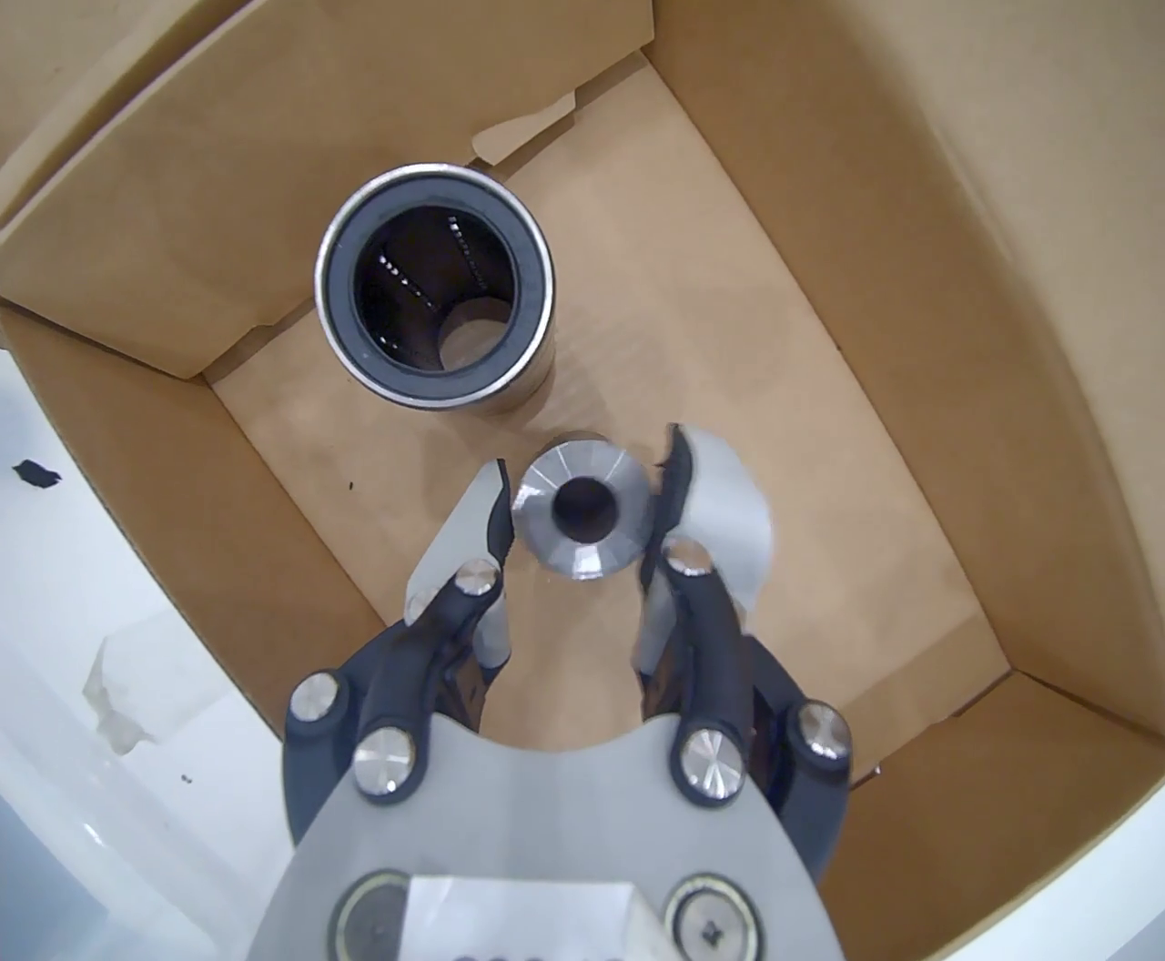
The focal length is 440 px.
1. For my lab report, what is the width of the silver cylinder at [434, 271]?
~5.0 cm
2. Estimate the camera's range to the silver cylinder at [434, 271].
~11.8 cm
